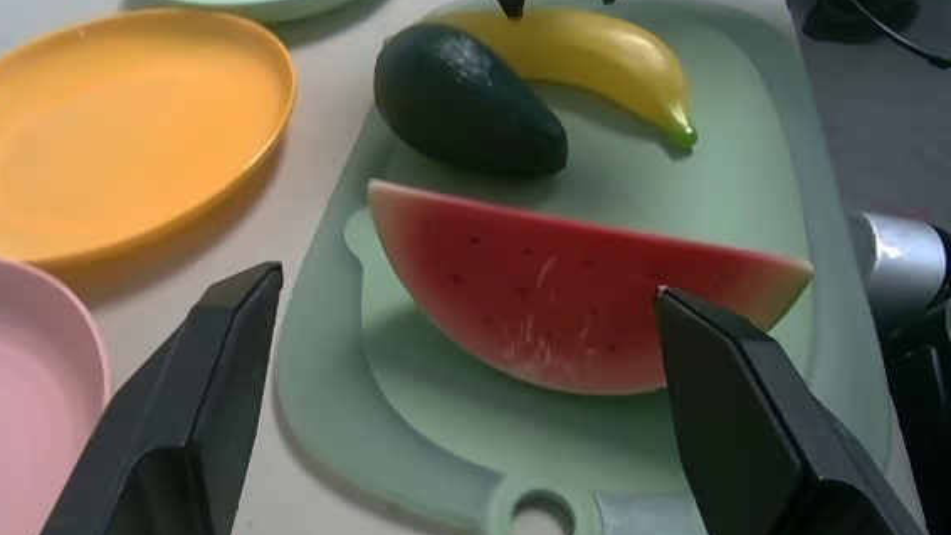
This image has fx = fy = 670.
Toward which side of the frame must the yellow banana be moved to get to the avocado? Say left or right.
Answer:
Left.
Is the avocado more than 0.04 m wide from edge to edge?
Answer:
Yes.
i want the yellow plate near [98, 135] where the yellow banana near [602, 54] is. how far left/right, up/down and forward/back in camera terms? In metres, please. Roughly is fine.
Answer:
Right 0.27 m, up 0.03 m and back 0.03 m.
